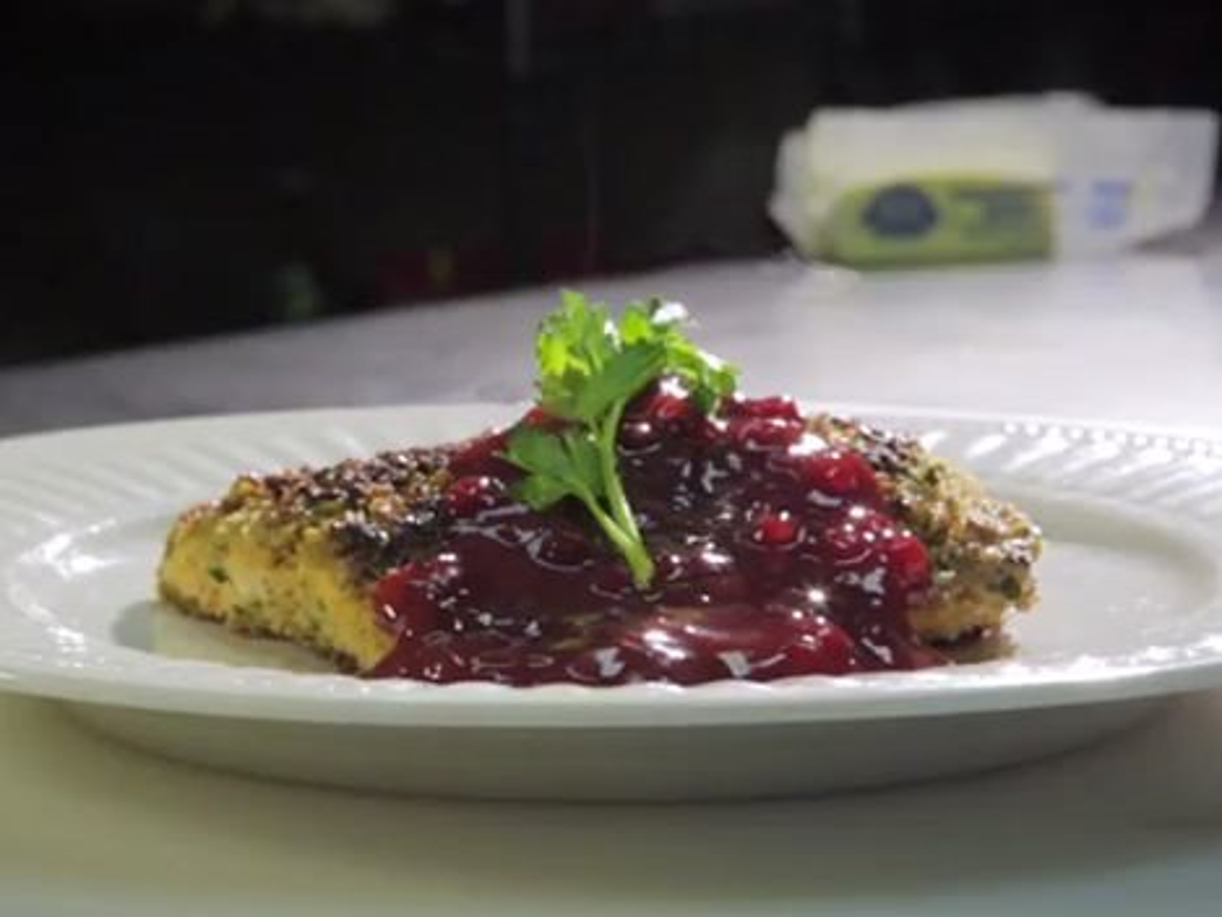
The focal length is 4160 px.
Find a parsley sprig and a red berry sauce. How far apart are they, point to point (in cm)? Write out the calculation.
Parsley sprig: at (597, 405), depth ≈ 78.0 cm
Red berry sauce: at (710, 540), depth ≈ 76.7 cm
Gap across the image ≈ 3.3 cm
Depth gap = 78.0 - 76.7 = 1.3 cm
Distance = sqrt(gap across the image^2 + depth gap^2) = sqrt(3.3^2 + 1.3^2) = 3.5 cm
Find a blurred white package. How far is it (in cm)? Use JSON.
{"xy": [988, 178], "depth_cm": 167.1}
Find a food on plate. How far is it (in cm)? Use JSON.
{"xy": [621, 535], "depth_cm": 75.6}
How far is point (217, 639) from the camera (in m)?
0.82
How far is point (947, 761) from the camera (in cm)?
71.5
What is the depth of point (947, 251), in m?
1.68
